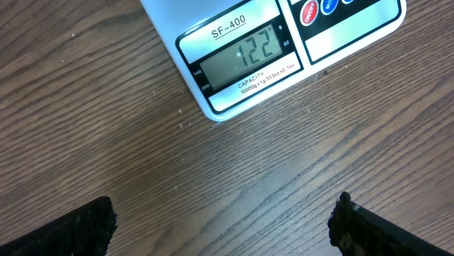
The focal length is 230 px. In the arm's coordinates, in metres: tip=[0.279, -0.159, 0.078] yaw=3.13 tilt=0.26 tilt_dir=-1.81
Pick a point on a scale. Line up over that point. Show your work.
Scale: at (248, 46)
Where the gripper would land: (220, 149)
Offset right in the image ~ 0.018 m
Offset up in the image ~ 0.074 m
Image right, in the arm's axes = (cos(yaw), sin(yaw)) = (cos(3.13), sin(3.13)) = (-1.000, 0.012)
Image up, in the arm's axes = (-sin(yaw), cos(yaw)) = (-0.012, -1.000)
Move = offset right * image right + offset up * image up = 0.018 * (-1.000, 0.012) + 0.074 * (-0.012, -1.000) = (-0.019, -0.074) m
New position = tip + move = (0.279, -0.159) + (-0.019, -0.074) = (0.260, -0.233) m
Length of the move = sqrt((-0.019)**2 + (-0.074)**2) = 0.076 m
Lined up already (within 0.02 m)? 0.076 >= 0.02, so no
